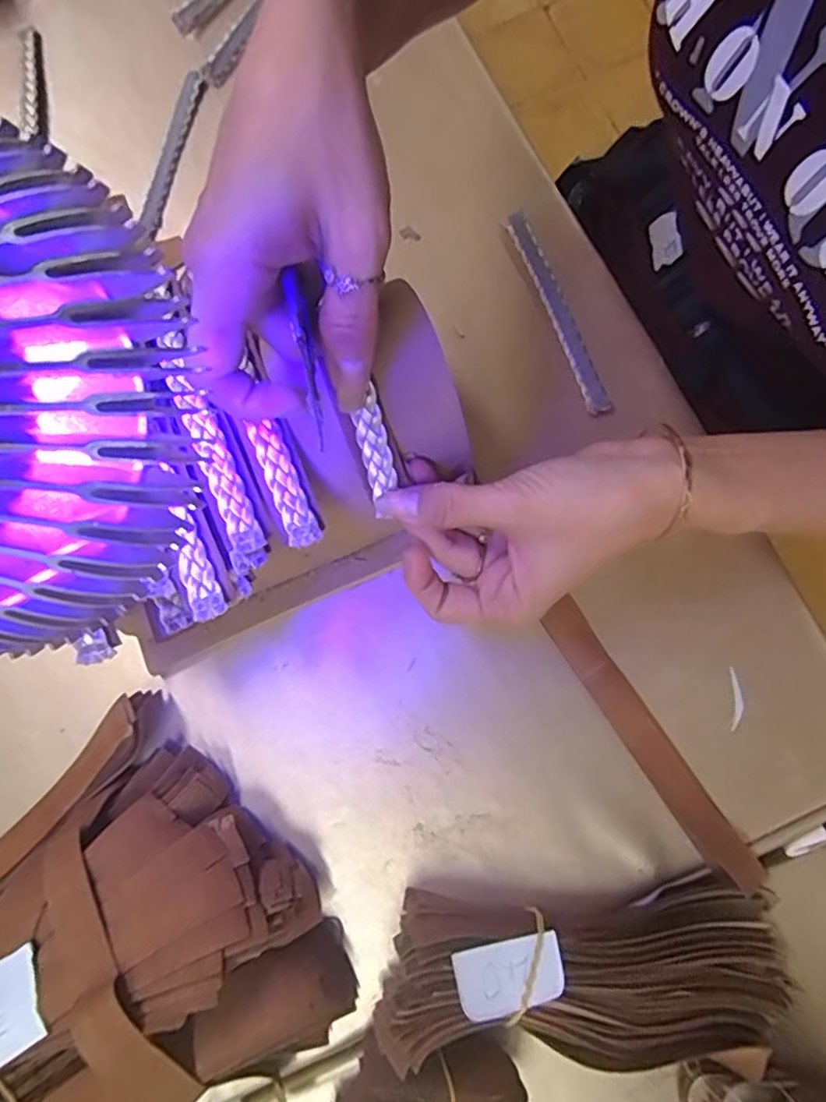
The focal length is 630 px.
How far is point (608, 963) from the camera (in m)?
0.27
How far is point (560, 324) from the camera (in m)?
0.38
